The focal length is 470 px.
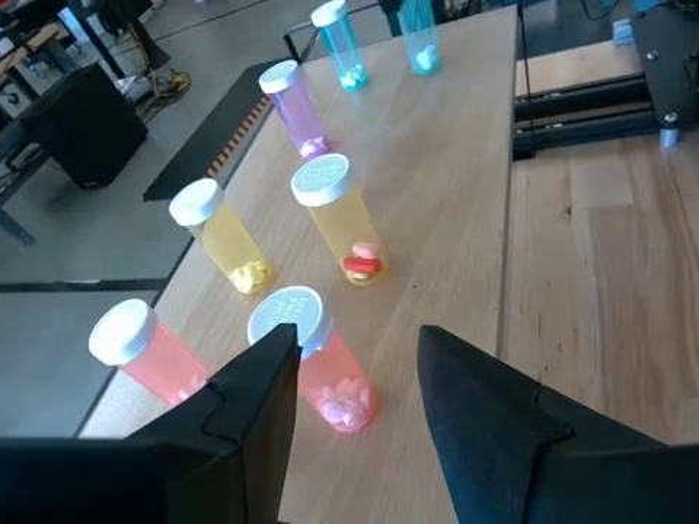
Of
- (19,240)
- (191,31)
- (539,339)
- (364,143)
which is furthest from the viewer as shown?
(191,31)

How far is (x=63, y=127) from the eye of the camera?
2.75 m

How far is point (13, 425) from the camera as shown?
176.7cm

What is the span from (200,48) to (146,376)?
4.70m

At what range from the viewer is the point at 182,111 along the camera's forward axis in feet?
11.15

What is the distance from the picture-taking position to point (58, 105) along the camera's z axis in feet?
8.97

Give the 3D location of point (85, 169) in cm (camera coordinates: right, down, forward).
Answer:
(-171.6, -60.1, 295.9)

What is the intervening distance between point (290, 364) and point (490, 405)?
0.04m

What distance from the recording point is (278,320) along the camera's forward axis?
0.15 metres

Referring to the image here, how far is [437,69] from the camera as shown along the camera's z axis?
347mm

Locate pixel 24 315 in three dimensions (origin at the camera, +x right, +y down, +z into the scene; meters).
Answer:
(-1.662, 0.272, 2.299)

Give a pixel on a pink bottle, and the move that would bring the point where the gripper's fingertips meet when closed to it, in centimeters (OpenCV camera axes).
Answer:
(328, 382), offset (-1.1, 2.1, 4.9)

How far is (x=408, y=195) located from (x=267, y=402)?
0.21 meters

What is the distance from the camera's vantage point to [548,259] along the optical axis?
0.38m

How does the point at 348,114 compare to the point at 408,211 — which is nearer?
the point at 408,211

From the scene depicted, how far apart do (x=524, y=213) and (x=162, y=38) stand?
5502mm

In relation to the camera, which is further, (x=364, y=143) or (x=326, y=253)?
(x=364, y=143)

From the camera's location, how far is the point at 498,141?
0.27m
